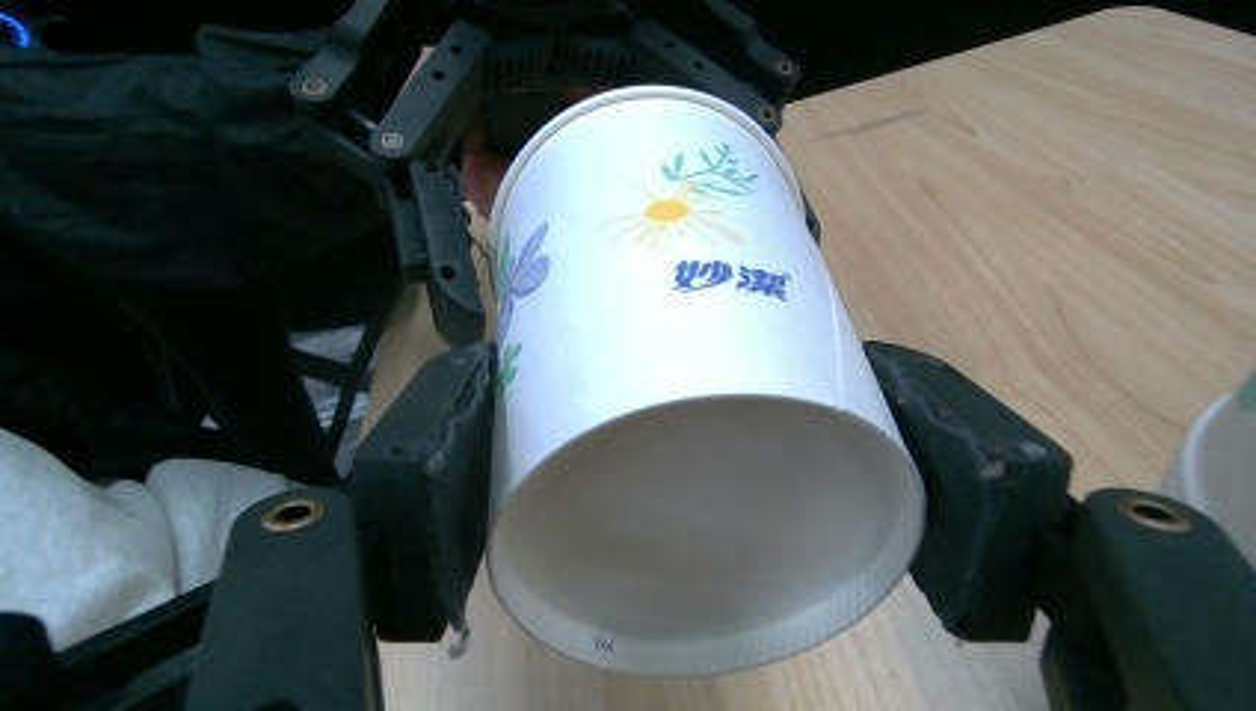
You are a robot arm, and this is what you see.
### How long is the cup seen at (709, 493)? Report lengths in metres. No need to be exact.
0.09 m

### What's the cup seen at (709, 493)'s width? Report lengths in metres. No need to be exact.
0.05 m

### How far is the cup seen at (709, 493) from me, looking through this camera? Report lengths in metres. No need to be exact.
0.07 m

